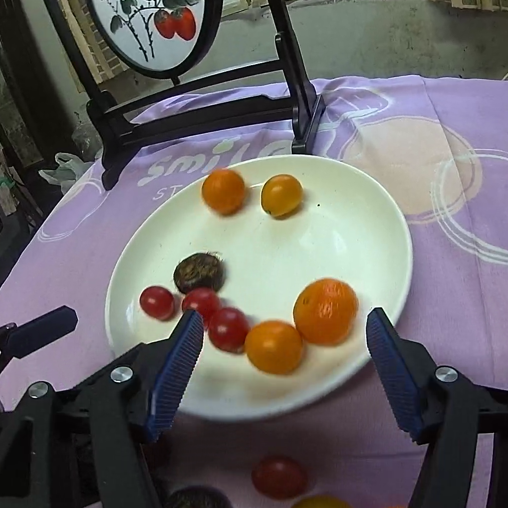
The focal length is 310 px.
Input: Is the orange fruit at pixel (x=324, y=312) less than 55 mm in width?
Output: yep
Input: Take the orange tomato at pixel (x=274, y=344) as the reference point: in the frame, is the plate at pixel (x=349, y=231) up or down from it?
Output: up
Input: To land on the orange fruit at pixel (x=324, y=312), should the plate at pixel (x=349, y=231) move up or down on screen?
Output: down
Input: To reach the orange tomato at pixel (x=274, y=344), which is stationary, would the plate at pixel (x=349, y=231) move closer to the camera or farther from the camera?
Output: closer
Input: In which horizontal direction must the plate at pixel (x=349, y=231) be translated to be centred in the frame?
Output: left
